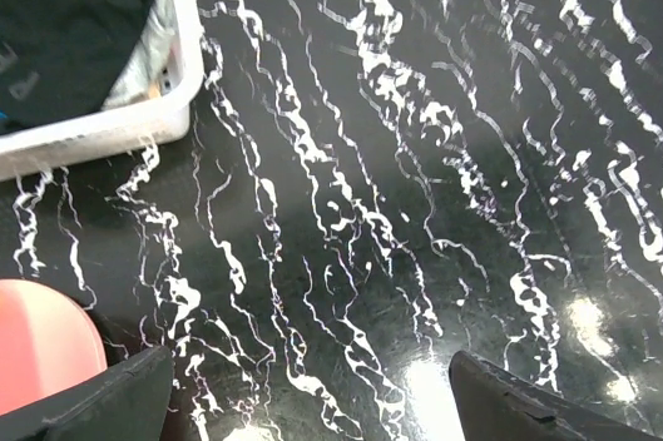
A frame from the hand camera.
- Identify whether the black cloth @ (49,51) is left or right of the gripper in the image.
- Left.
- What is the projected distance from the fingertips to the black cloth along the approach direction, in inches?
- 13.9 inches.
